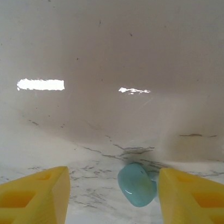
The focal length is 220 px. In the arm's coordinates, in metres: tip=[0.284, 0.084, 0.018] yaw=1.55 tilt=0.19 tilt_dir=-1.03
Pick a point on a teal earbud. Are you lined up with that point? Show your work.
Teal earbud: at (136, 184)
Spot straight below the gripper: (118, 156)
Gap right in the image ≈ 0.010 m
Gap up in the image ≈ -0.008 m
Image right, in the arm's axes = (cos(yaw), sin(yaw)) = (cos(1.55), sin(1.55)) = (0.021, 1.000)
Image up, in the arm's axes = (-sin(yaw), cos(yaw)) = (-1.000, 0.021)
Move = gap right × image right + gap up × image up = 0.010 × (0.021, 1.000) + (-0.008) × (-1.000, 0.021) = (0.008, 0.010) m
Goal = tip + move = (0.284, 0.084) + (0.008, 0.010) = (0.292, 0.094) m
Length of the move = √(0.008² + 0.010²) = 0.013 m
Lined up (within 0.02 m)? 0.013 < 0.02, so yes
